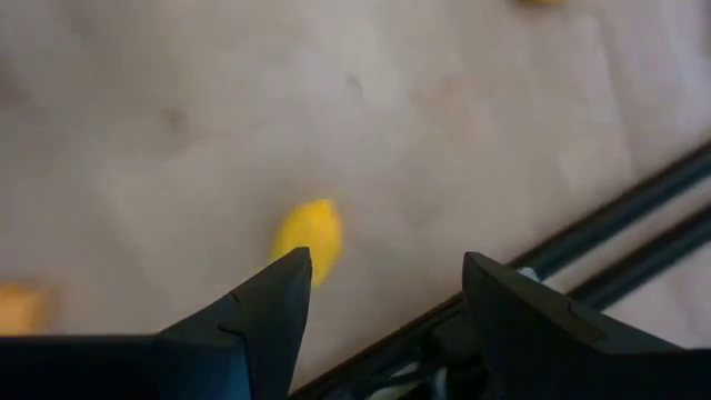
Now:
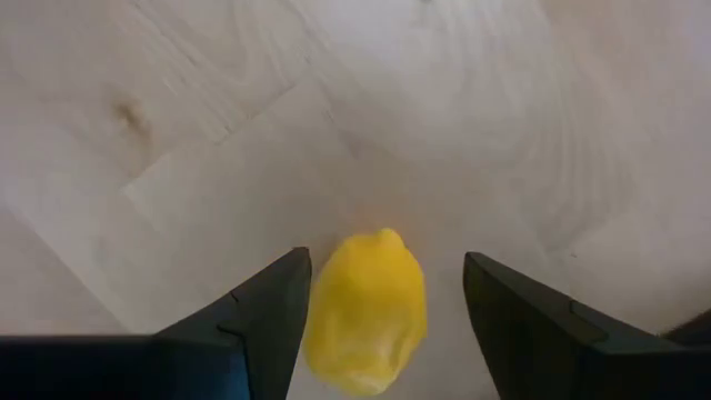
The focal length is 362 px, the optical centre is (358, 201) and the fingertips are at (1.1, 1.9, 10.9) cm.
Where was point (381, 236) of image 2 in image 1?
[319, 204]
